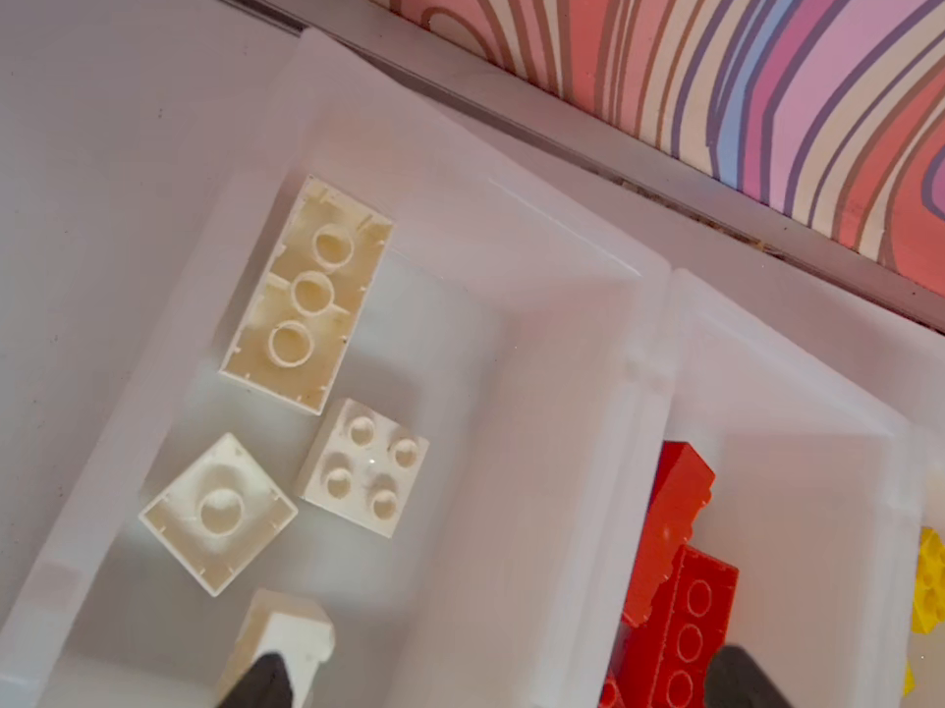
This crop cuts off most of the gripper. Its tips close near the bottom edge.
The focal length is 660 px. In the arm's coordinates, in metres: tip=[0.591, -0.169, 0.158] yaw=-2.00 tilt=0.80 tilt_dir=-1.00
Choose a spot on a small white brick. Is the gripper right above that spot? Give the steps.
Small white brick: pixel (364, 460)
Going straight down, the gripper lands at: (285, 560)
Gap right in the picture ≈ 0.020 m
Gap up in the picture ≈ 0.029 m
Picture right, in the arm's axes = (cos(yaw), sin(yaw)) = (cos(-2.00), sin(-2.00)) = (-0.416, -0.909)
Picture up, in the arm's axes = (-sin(yaw), cos(yaw)) = (0.909, -0.416)
Move = gap right × picture right + gap up × picture up = 0.020 × (-0.416, -0.909) + 0.029 × (0.909, -0.416) = (0.018, -0.030) m
Target = tip + move = (0.591, -0.169) + (0.018, -0.030) = (0.609, -0.199) m
Length of the move = √(0.018² + (-0.030)²) = 0.035 m
Lined up (within 0.02 m)? 0.035 ≥ 0.02, so no
